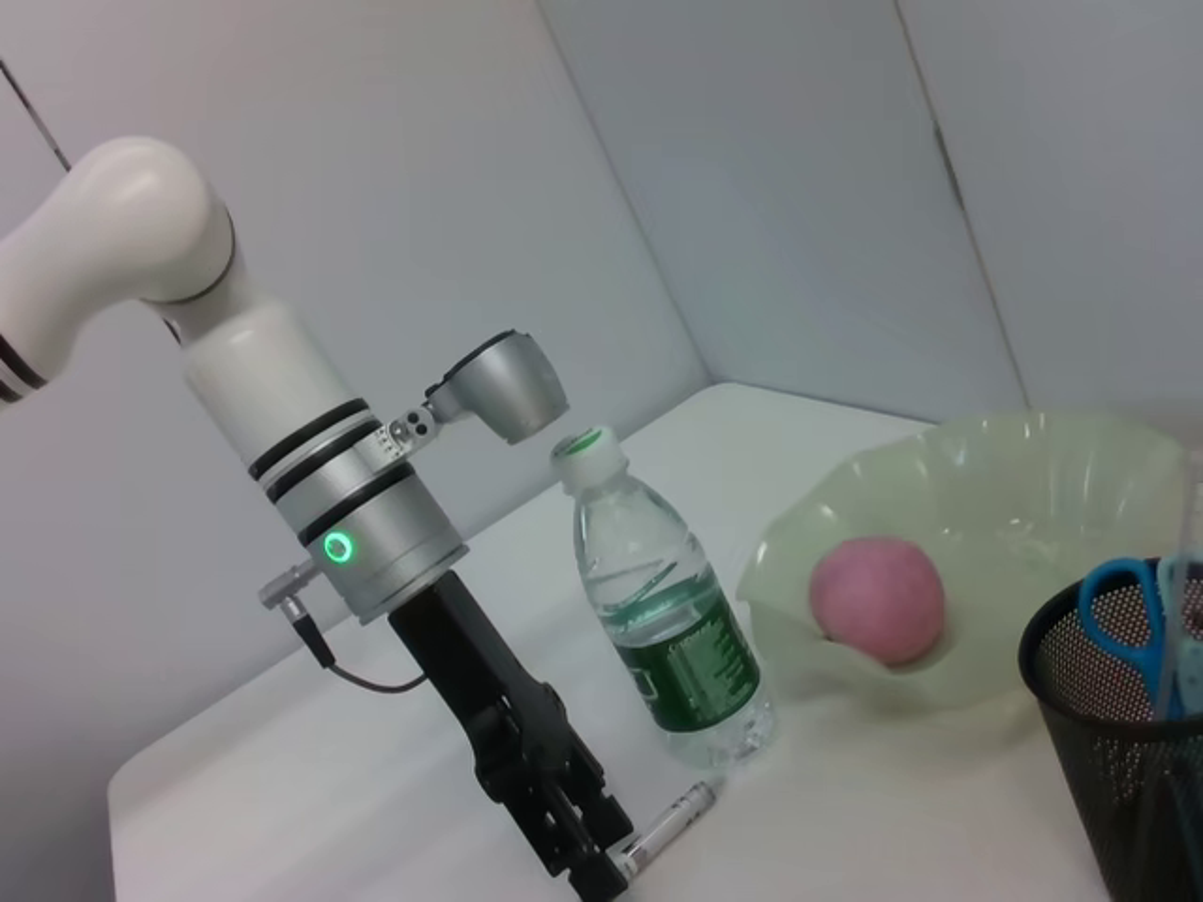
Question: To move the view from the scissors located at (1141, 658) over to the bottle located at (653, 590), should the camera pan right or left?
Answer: left

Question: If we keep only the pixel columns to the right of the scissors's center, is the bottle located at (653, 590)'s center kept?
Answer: no

